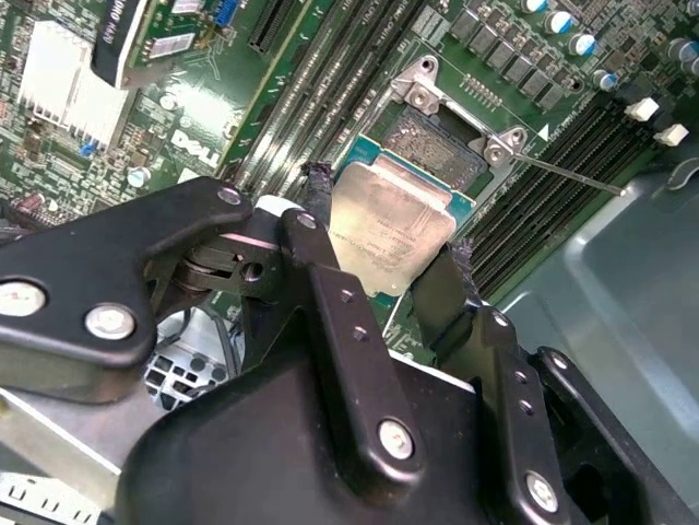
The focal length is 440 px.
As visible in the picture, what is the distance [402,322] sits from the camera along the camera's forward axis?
273mm

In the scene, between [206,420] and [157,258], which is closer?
[206,420]

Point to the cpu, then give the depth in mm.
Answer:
[392,224], 143 mm

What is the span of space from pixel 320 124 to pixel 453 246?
0.321 ft

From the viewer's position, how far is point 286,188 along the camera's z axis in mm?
226

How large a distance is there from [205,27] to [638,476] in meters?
0.202

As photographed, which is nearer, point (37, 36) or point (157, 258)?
point (157, 258)

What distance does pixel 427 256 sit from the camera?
0.150 m

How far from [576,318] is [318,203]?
5.86 inches

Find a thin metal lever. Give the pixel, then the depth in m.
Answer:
[568, 176], 0.216 m

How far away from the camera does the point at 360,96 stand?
0.202 metres

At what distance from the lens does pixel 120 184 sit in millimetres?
233

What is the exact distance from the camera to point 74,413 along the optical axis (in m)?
0.058

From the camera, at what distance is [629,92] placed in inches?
7.10

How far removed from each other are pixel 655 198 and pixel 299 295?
20.1cm

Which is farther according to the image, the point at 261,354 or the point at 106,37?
the point at 106,37

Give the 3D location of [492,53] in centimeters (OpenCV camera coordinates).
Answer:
(6.3, -9.0, 18.8)

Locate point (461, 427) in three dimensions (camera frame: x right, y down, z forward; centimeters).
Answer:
(2.1, 3.1, 8.1)

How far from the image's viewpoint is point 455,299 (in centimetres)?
13.3
